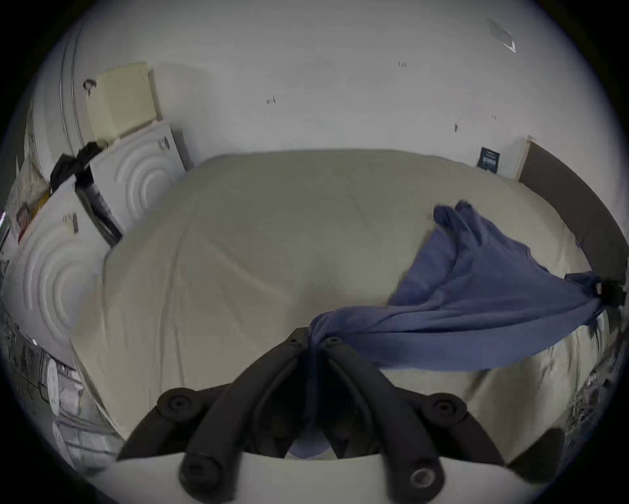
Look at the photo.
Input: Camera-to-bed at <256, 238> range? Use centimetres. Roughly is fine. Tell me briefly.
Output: I'd say 36 centimetres.
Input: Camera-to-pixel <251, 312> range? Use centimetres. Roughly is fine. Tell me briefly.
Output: I'd say 25 centimetres.
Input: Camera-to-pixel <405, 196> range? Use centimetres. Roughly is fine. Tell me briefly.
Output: I'd say 44 centimetres.
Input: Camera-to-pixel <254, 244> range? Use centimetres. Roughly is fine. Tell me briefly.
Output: I'd say 35 centimetres.
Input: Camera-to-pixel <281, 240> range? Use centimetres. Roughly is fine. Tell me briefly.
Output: I'd say 35 centimetres.
